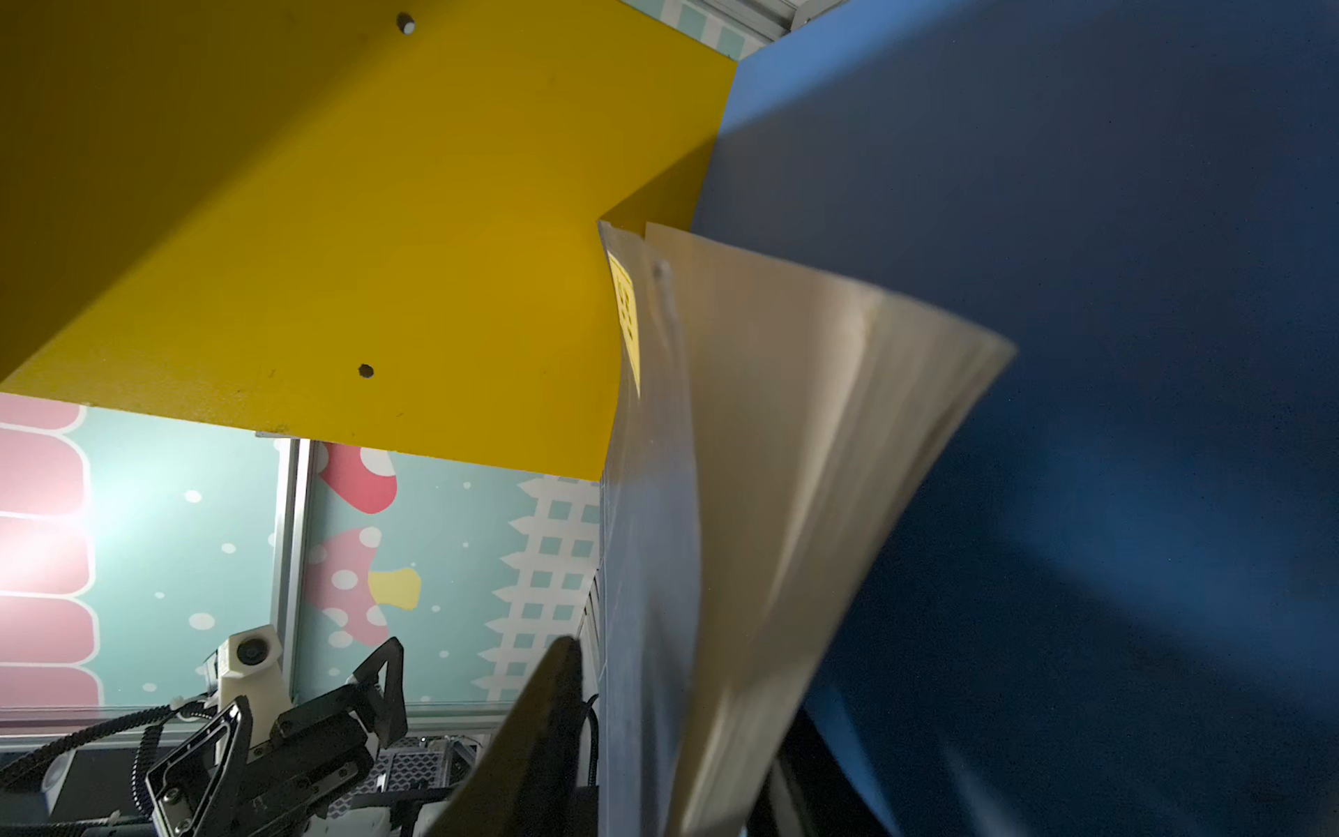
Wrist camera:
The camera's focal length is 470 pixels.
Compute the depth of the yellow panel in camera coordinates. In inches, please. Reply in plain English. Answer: Looks like 7.4 inches.
